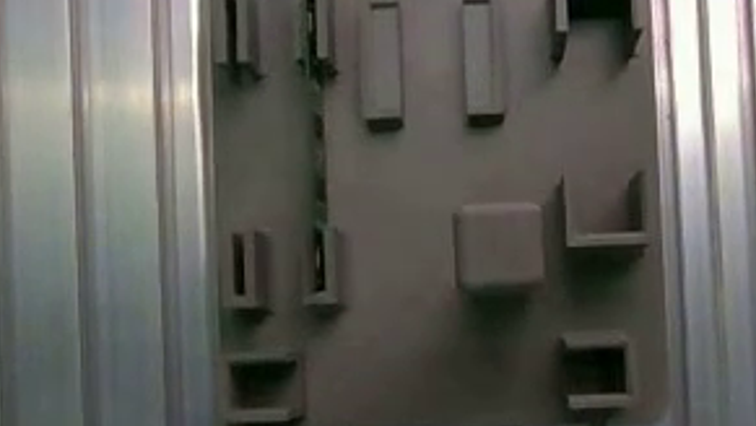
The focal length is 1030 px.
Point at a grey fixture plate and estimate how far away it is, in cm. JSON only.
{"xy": [437, 133], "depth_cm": 47.3}
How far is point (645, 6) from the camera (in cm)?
46.5
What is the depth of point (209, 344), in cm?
48.5
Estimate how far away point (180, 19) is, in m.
0.488
